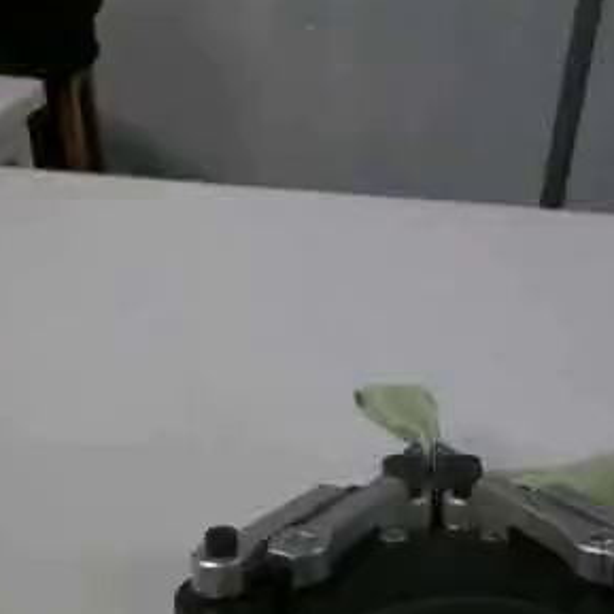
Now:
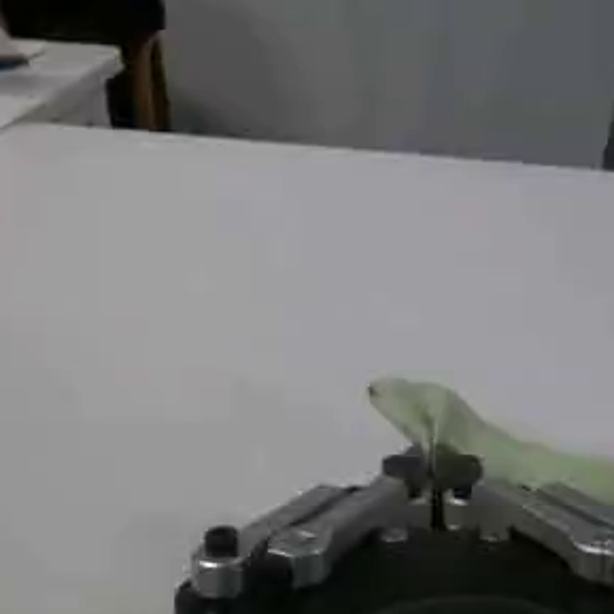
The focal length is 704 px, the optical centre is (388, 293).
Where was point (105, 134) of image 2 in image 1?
[25, 175]
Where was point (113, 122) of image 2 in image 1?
[37, 159]
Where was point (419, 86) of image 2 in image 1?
[359, 117]
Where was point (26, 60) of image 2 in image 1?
out of view
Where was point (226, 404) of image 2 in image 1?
[148, 477]
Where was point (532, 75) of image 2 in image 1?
[470, 106]
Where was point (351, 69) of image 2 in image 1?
[290, 100]
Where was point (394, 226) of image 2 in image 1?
[332, 269]
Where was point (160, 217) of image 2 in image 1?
[80, 265]
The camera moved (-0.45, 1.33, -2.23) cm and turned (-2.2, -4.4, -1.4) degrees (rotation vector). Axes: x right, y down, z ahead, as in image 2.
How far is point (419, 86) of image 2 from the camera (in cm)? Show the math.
Same point in image 1: (359, 117)
Lens distortion: small
Without the rotation = (359, 117) rotated by (2.2, 4.4, 1.4) degrees = (418, 88)
Disparity in y = 88 - 86 = 2 px, too small to triangulate
Depth ≈ 182.6 cm
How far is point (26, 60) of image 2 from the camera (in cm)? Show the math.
Same point in image 1: out of view, so can't triangulate
Depth ≈ 80.7 cm
